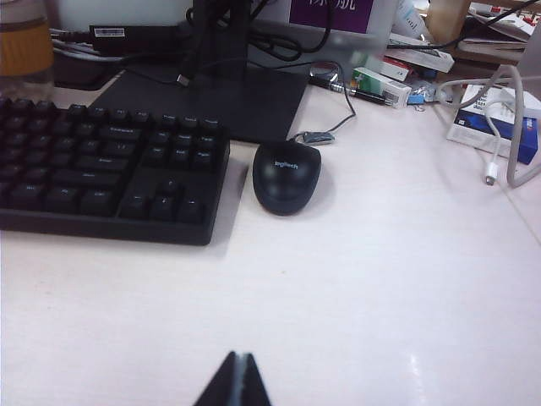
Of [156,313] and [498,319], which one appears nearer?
[156,313]

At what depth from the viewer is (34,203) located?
0.268 metres

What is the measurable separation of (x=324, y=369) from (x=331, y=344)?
1.7 cm

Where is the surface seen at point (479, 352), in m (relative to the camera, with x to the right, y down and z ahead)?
(0.127, 0.093, 0.243)

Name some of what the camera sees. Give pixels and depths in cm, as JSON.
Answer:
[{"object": "black mouse", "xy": [286, 175], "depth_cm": 32.4}]

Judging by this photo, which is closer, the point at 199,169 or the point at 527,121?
the point at 199,169

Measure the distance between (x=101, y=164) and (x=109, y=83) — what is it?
258 millimetres

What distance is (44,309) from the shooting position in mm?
235

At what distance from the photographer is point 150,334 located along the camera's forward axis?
22.9cm

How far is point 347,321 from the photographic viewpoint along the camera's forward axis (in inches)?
9.86

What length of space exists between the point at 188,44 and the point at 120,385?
46.6cm

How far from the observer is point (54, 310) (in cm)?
23.5

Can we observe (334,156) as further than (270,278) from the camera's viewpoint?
Yes

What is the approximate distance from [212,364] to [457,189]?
11.75 inches

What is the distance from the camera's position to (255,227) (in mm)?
314

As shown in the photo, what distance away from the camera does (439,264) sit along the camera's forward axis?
0.992 ft

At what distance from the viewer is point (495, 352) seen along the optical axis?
24.4cm

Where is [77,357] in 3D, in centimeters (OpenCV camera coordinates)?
(-11.1, 8.5, 21.4)
